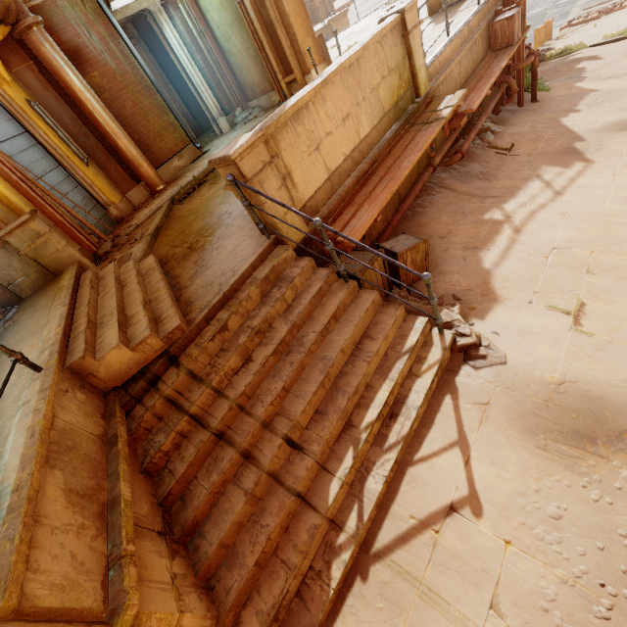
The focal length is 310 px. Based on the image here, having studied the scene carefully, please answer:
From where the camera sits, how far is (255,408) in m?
3.45

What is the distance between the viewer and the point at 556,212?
5.50 m

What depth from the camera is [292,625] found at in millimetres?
2650

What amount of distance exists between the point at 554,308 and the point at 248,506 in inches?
170

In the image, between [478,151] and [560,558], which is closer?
[560,558]

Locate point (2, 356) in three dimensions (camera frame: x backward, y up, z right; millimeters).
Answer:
(-4016, -546, -3984)

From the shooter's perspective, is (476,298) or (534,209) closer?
(476,298)

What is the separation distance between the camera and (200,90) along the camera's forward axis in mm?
10734

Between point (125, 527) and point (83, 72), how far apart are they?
10816 millimetres

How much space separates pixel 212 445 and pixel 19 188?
665cm

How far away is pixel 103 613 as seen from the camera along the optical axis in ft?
6.23

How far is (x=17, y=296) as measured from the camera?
5.55m

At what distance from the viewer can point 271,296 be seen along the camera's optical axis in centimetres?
410

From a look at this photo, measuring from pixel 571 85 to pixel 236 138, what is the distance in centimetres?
1220

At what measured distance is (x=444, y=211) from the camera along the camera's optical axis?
6.37 metres

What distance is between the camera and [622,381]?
3172 millimetres

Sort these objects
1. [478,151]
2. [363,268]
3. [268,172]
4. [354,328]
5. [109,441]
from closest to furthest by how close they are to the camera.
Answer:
[109,441] < [354,328] < [268,172] < [363,268] < [478,151]

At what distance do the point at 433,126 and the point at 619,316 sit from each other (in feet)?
14.2

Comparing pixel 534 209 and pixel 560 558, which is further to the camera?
pixel 534 209

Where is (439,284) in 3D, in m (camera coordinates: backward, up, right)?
(-4.87, 0.45, 1.96)

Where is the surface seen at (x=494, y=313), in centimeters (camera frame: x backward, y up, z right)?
(-420, -1, 242)

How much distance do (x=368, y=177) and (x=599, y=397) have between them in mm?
4495

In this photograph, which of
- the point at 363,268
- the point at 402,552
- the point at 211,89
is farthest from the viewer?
the point at 211,89
